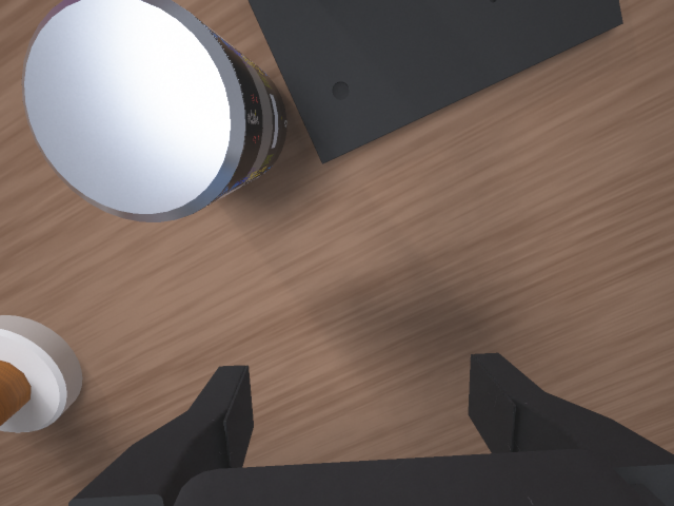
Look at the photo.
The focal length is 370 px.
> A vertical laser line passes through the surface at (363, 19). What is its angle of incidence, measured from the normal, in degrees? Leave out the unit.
0
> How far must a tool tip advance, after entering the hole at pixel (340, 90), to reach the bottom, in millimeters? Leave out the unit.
3
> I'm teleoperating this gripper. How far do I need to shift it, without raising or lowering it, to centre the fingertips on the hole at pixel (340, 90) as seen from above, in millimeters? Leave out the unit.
105
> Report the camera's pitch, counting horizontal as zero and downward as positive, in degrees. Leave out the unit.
72
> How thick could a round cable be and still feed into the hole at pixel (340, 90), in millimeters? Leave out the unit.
9
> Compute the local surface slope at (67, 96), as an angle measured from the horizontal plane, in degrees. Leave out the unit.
0
